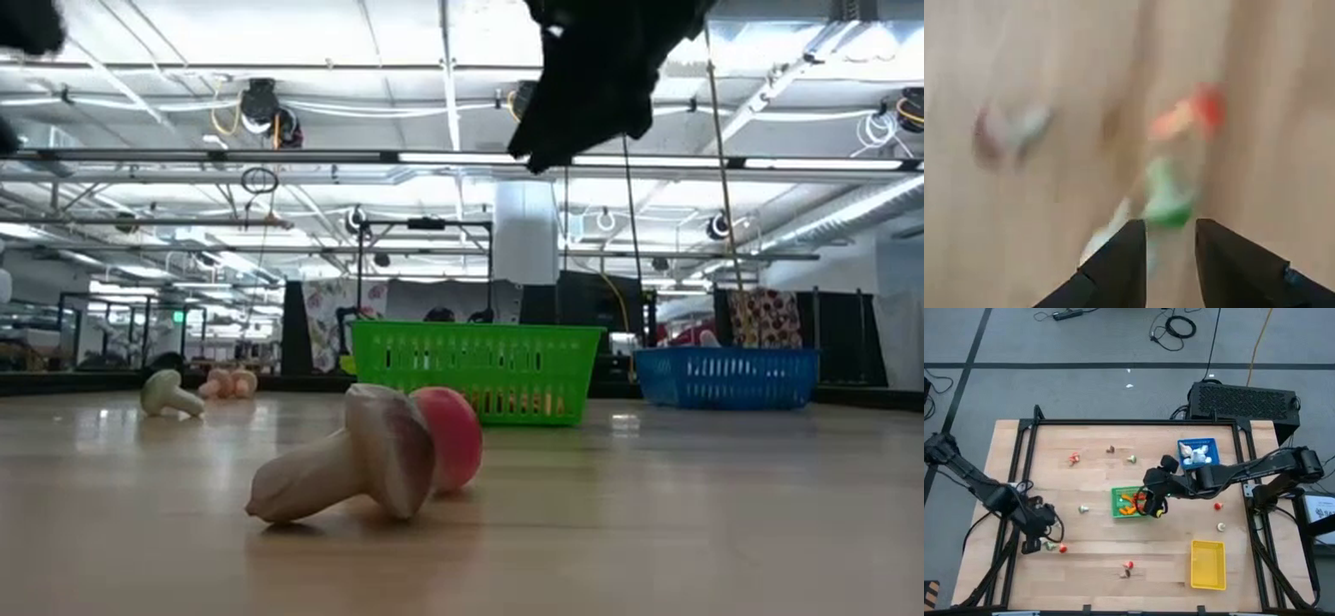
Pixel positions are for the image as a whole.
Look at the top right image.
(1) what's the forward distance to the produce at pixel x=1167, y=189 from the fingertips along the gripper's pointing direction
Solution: 9.1 cm
